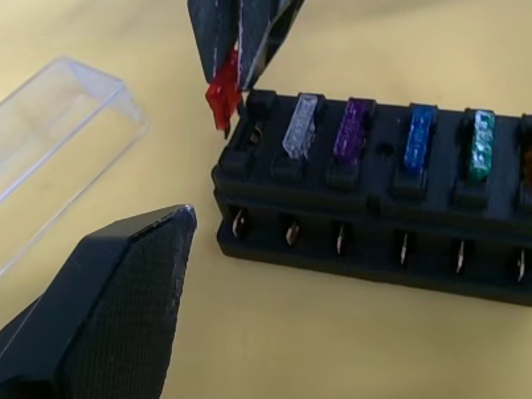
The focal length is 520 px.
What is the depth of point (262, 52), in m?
0.128
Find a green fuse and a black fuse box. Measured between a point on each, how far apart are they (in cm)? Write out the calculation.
Green fuse: pixel (485, 118), depth ~ 14.4 cm
Black fuse box: pixel (376, 222), depth ~ 14.3 cm
Offset in the image plane ~ 4.1 cm
Depth offset = 14.4 - 14.3 = 0.1 cm
Straight-line distance = sqrt(offset in the image plane**2 + depth offset**2) = sqrt(4.1**2 + 0.1**2) = 4.1 cm
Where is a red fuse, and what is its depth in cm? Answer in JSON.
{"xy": [222, 94], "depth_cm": 13.2}
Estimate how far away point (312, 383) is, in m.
0.136
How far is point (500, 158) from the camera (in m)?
0.143
